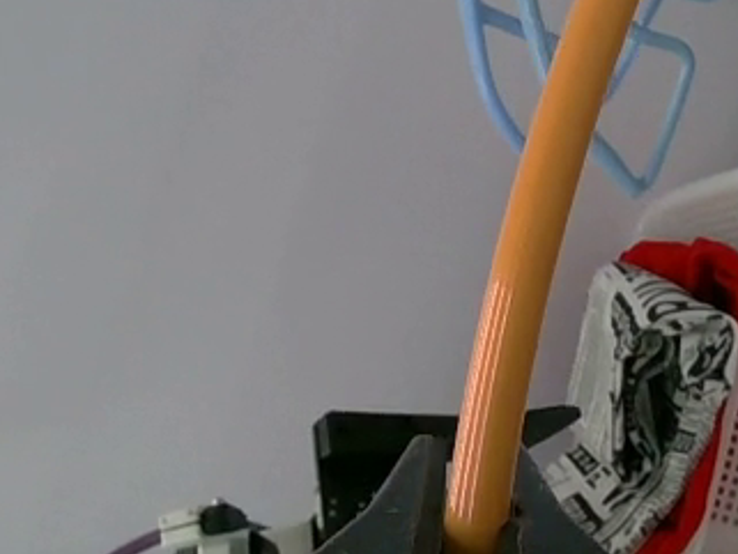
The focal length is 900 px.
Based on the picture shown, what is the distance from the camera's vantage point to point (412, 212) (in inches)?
35.39

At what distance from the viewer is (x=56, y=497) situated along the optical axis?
868 mm

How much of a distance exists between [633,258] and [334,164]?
0.306 meters

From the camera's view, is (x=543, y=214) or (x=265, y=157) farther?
(x=265, y=157)

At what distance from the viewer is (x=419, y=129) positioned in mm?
894

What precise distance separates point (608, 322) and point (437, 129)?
0.265 meters

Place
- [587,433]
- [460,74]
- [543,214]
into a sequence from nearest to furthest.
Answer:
[543,214] → [587,433] → [460,74]

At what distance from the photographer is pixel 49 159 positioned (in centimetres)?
84.8

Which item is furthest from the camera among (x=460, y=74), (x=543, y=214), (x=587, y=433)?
(x=460, y=74)

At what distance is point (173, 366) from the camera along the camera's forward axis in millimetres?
875

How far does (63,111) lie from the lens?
84.6cm

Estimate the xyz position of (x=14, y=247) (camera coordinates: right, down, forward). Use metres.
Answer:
(-0.310, -0.025, 0.848)

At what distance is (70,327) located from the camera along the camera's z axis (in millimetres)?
860

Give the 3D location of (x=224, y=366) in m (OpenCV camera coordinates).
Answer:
(-0.135, 0.086, 0.882)

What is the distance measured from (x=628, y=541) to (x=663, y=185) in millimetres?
418

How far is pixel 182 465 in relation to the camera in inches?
34.74

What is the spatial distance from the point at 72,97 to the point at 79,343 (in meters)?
0.220

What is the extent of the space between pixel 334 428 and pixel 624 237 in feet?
1.927

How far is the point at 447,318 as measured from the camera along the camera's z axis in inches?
35.88

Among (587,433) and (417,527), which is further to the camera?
(587,433)

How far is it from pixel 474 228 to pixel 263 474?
32.1 centimetres

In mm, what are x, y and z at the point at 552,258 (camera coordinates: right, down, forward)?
(20, -2, 98)

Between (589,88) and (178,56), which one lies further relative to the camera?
(178,56)
